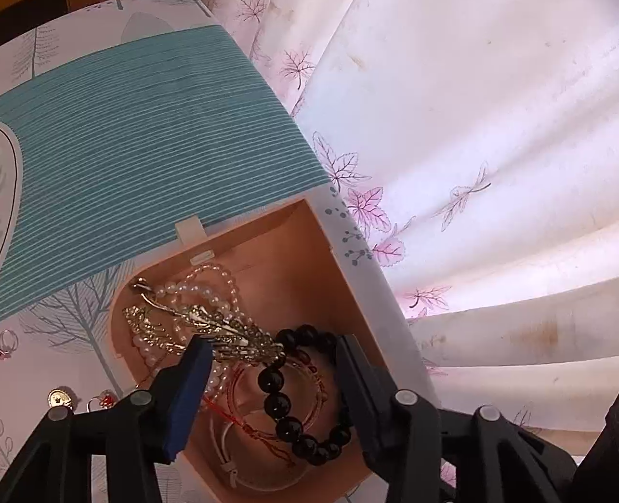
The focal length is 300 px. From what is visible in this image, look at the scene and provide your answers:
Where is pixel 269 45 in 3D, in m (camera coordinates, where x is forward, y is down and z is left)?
(0.399, -0.340, 0.054)

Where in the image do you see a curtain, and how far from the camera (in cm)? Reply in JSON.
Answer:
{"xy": [499, 150], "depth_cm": 23.5}

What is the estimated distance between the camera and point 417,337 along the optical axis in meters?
0.298

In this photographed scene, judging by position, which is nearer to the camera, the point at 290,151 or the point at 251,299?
the point at 251,299

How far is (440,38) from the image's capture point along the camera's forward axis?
7.71 inches

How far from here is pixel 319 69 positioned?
0.312 meters

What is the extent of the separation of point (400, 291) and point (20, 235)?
39.5cm

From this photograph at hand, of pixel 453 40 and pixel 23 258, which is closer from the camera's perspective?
pixel 23 258

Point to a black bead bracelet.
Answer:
[287, 419]

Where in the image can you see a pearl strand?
[200, 285]

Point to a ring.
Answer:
(7, 341)

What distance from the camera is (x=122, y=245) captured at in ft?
0.559

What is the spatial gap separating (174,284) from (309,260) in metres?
0.089

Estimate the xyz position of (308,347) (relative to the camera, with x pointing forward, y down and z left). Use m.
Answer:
(0.197, 0.066, 0.000)

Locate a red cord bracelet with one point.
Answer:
[248, 424]

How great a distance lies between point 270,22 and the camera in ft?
1.182

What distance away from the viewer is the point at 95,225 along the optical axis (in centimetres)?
16.5

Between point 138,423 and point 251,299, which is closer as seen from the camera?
point 138,423

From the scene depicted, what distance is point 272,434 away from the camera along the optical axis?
6.81 inches

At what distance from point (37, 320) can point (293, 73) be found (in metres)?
0.512

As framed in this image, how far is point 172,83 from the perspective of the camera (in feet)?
0.709

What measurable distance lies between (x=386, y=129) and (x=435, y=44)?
0.409 ft

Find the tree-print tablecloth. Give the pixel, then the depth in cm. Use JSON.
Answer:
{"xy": [99, 115], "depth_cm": 18.3}
